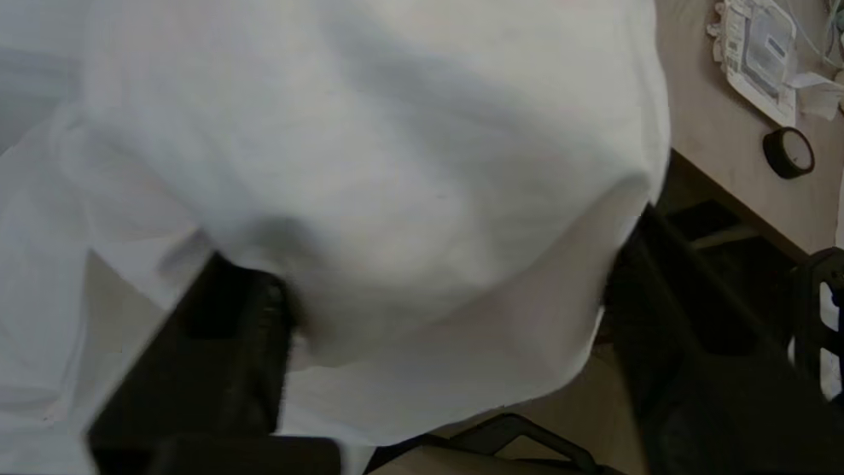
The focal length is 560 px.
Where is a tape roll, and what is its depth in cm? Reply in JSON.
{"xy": [788, 153], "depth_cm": 58.1}
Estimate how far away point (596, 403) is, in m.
1.01
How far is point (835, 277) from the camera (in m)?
0.38
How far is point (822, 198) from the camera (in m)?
0.61
